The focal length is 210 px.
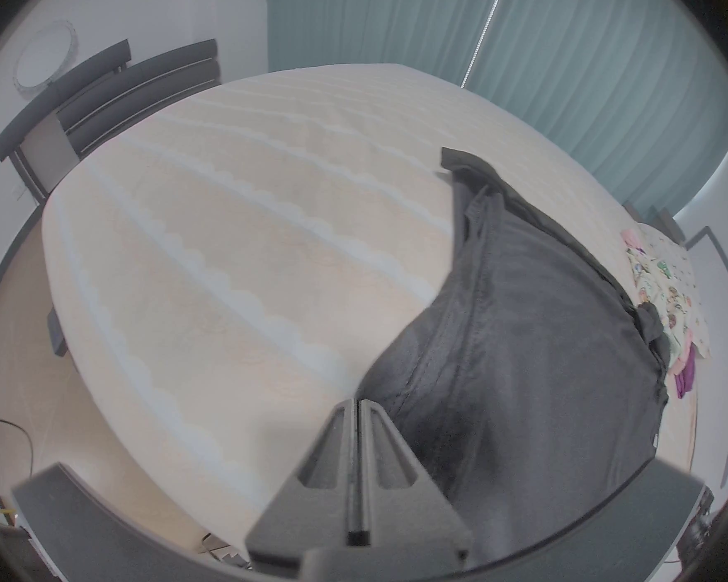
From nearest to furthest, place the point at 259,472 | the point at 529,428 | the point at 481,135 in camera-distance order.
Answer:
1. the point at 259,472
2. the point at 529,428
3. the point at 481,135

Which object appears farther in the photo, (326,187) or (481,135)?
(481,135)

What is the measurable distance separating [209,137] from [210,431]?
308 mm

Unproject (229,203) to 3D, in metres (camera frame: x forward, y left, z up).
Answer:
(0.151, 0.109, 0.073)

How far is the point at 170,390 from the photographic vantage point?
3.37 inches

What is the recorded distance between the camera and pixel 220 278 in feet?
0.398

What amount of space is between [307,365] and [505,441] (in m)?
0.125

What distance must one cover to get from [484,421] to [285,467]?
109 millimetres

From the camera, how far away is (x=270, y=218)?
0.151 metres

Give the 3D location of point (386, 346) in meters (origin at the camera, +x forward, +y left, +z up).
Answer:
(0.122, -0.013, -0.032)

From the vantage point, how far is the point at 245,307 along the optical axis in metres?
0.116

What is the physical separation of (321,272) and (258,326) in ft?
0.168

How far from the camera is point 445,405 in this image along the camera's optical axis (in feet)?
0.336

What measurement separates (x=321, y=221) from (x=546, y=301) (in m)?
0.208

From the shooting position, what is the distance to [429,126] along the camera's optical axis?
29.6cm

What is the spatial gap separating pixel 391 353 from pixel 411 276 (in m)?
0.058

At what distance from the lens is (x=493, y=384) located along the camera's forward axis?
113 millimetres

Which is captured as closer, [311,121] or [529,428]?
[529,428]

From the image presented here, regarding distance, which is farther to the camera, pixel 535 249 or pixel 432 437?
pixel 535 249

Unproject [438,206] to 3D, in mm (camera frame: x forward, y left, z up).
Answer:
(193, -71, 81)

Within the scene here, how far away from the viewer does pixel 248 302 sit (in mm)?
119

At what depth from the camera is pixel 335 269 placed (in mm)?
140

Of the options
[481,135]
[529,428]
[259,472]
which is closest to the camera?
[259,472]
